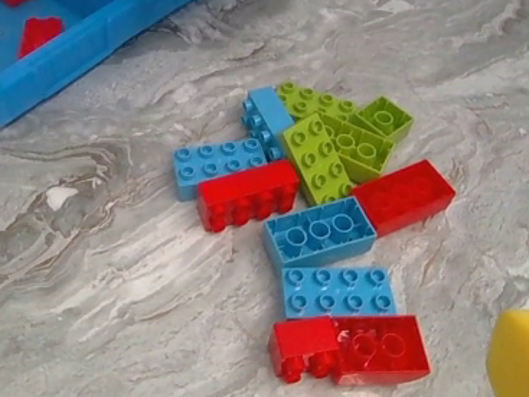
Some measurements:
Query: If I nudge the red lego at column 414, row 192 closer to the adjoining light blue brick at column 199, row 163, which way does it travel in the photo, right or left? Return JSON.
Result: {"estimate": "left"}
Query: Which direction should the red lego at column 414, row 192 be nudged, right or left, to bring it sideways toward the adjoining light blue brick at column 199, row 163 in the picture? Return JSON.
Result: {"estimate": "left"}
